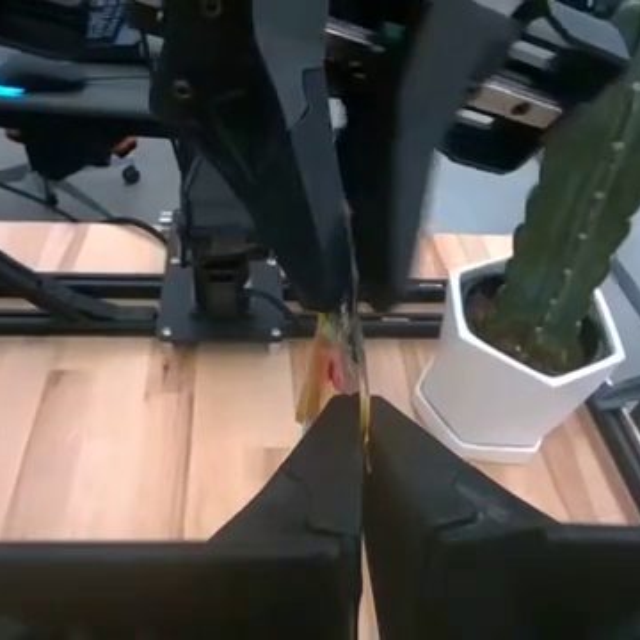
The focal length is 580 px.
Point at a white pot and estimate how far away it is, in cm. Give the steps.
Location: (489, 406)
Edge pixels: (438, 344), (592, 392)
Size in the image = sqrt((592 - 438)^2 + (392 - 344)^2) = 161 px
Actual size: about 12.2 cm
Depth = focal length * actual size / size in the image = 580 * 12.2 / 161 = 44.0 cm
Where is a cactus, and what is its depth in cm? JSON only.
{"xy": [608, 148], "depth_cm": 33.3}
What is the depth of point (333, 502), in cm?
6.6
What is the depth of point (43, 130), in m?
0.807
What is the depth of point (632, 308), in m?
1.982
